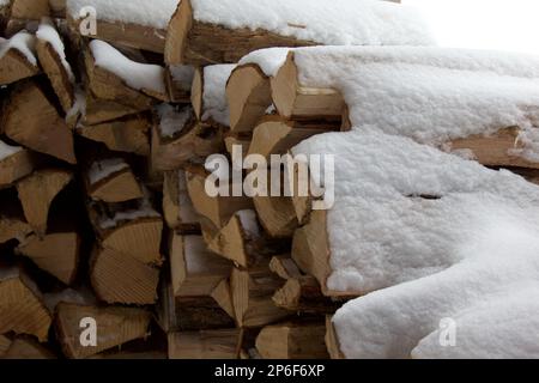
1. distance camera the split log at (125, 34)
The camera is 1.73m from the split log at (125, 34).
